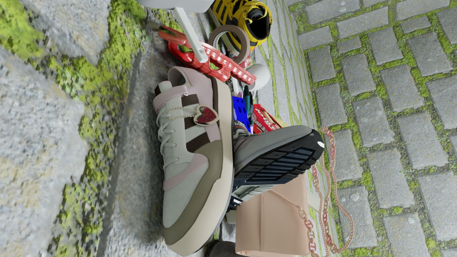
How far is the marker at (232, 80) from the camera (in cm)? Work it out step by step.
Edges: (226, 53), (236, 96)
True size across the view ≈ 11.3 cm
Size in the image = √((236 − 226)² + (96 − 53)²) = 44 px
Focal length ≈ 330 px
Distance from the camera = focal length × true size / size in the image = 330 × 11.3 / 44 = 84.8 cm
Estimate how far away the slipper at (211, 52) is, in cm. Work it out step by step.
Edges: (158, 35), (255, 76)
True size across the view ≈ 19.3 cm
Size in the image = √((255 − 158)² + (76 − 35)²) = 105 px
Distance from the camera = focal length × true size / size in the image = 330 × 19.3 / 105 = 60.7 cm
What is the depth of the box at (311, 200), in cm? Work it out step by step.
Edges: (226, 214), (319, 200)
True size across the view ≈ 19.1 cm
Size in the image = √((319 − 226)² + (214 − 200)²) = 94 px
Distance from the camera = focal length × true size / size in the image = 330 × 19.1 / 94 = 67.1 cm
